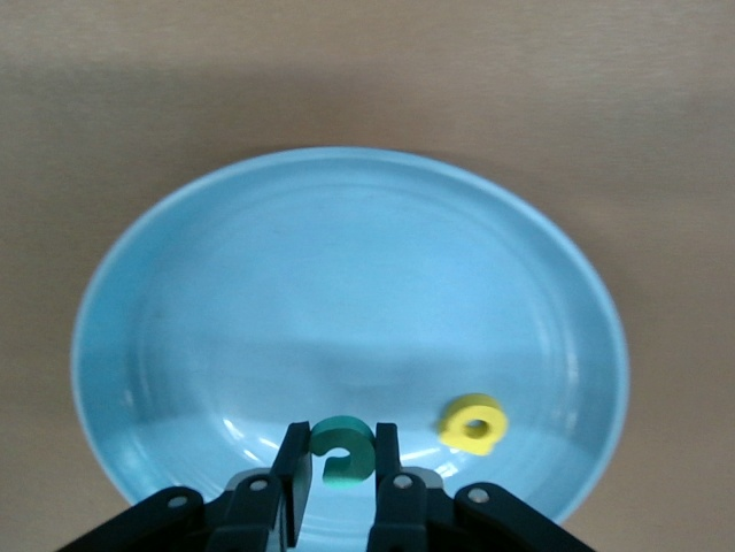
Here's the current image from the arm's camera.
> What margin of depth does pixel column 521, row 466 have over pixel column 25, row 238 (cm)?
3
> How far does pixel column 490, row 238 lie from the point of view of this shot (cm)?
15
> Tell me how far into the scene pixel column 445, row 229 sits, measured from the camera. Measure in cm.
15
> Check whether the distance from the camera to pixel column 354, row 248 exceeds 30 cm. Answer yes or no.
No
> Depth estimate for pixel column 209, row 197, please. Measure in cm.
14
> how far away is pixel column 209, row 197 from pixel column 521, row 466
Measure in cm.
17
